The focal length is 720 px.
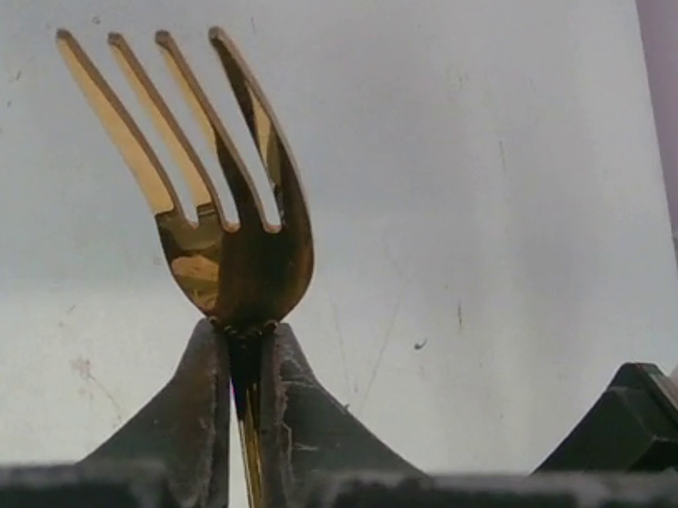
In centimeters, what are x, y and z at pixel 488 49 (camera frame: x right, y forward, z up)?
(12.0, 59.9, 16.7)

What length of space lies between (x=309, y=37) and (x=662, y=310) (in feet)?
1.458

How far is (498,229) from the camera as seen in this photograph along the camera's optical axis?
1.895 feet

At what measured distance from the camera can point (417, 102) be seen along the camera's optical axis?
53.8 centimetres

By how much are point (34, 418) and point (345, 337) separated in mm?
202

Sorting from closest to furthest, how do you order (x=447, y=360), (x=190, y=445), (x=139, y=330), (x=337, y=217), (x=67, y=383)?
1. (x=190, y=445)
2. (x=67, y=383)
3. (x=139, y=330)
4. (x=337, y=217)
5. (x=447, y=360)

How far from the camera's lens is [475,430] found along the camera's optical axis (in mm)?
531

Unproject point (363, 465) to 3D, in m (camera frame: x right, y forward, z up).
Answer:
(0.002, 0.078, -0.023)

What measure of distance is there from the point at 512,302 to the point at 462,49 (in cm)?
20.3

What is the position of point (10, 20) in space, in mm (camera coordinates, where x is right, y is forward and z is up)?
(-170, 353, 121)

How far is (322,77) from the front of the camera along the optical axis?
48.2 cm

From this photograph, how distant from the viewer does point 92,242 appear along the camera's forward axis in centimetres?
36.6

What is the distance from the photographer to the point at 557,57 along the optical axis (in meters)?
0.659

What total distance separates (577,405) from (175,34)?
1.420ft

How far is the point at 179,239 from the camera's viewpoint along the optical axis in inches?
5.09

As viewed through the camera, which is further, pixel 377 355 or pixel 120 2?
pixel 377 355

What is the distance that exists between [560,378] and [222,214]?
1.721 feet

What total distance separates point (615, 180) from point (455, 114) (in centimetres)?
21.3

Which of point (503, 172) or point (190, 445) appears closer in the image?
point (190, 445)

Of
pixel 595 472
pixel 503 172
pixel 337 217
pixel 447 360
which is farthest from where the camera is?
pixel 503 172

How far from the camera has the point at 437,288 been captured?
0.524m

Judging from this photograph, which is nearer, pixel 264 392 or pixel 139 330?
pixel 264 392

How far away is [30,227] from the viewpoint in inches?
13.64
